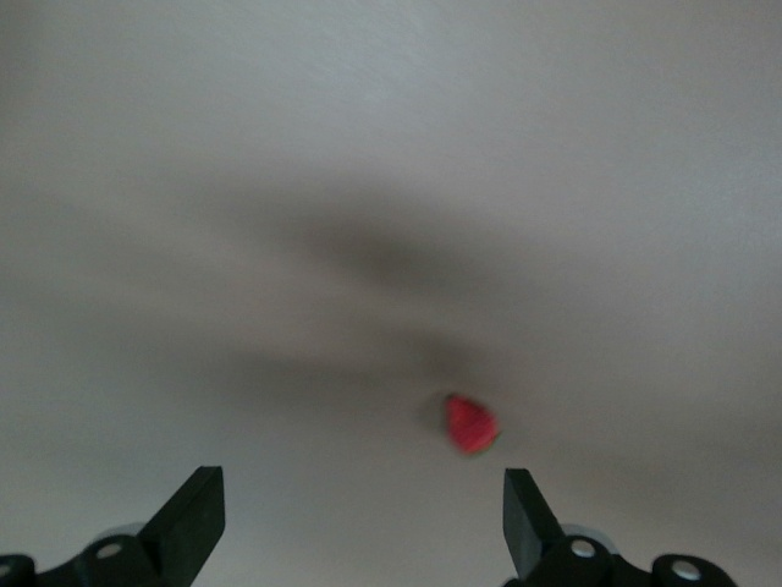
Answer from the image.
What's the grasp width for the red strawberry? Tell me briefly.
=> Maybe 3.9 cm.
What's the camera depth reading for the red strawberry? Tell me briefly.
=> Close to 29.4 cm.
